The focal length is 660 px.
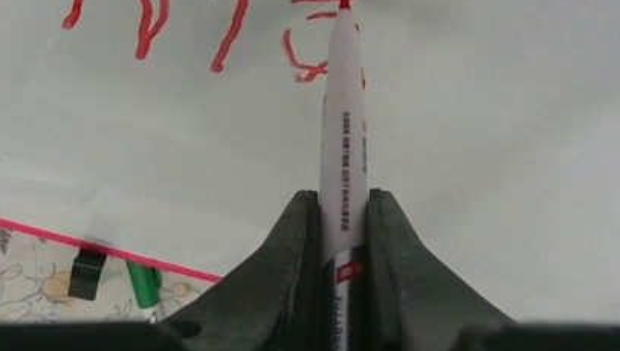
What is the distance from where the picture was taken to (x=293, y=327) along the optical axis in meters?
0.08

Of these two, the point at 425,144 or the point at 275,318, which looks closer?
the point at 275,318

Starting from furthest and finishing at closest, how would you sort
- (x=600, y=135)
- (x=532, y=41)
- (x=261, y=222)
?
(x=261, y=222), (x=600, y=135), (x=532, y=41)

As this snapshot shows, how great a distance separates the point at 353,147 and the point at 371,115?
3.60 inches

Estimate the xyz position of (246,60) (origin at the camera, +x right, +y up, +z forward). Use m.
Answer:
(-0.020, 0.036, 0.206)

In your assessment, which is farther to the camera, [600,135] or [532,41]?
[600,135]

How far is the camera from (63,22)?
8.02 inches

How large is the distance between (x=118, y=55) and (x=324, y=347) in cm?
14.1

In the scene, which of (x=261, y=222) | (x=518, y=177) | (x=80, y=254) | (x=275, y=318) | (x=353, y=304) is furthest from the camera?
(x=80, y=254)

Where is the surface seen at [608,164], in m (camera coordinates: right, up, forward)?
(0.103, 0.004, 0.221)

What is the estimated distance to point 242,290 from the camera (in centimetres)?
9.1

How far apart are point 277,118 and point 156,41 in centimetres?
4.8

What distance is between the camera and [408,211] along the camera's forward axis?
262mm

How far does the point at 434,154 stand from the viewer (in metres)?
0.23

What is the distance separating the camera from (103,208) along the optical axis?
0.960 ft

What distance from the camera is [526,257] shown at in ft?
0.91

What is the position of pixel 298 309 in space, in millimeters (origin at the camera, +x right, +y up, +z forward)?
(-1, -17, 87)

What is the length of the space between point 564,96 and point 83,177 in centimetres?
18.9

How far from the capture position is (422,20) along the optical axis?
0.18 m

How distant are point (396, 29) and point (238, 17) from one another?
4.6 centimetres

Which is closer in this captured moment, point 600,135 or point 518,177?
point 600,135

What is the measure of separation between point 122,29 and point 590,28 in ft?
0.45

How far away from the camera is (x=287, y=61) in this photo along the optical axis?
0.20m
